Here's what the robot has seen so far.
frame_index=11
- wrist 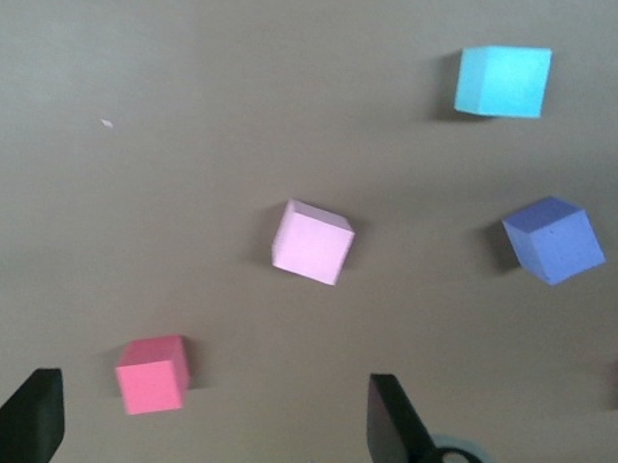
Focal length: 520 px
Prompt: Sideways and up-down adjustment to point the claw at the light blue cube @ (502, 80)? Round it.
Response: Right 10 inches, up 6 inches.

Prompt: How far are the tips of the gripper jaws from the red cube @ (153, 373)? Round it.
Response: 17 inches.

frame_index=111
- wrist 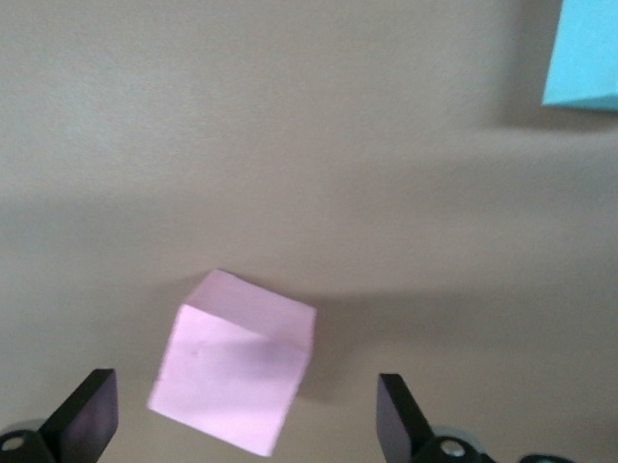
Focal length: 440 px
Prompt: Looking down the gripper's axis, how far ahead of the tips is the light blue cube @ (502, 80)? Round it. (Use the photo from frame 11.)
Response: 13 inches.

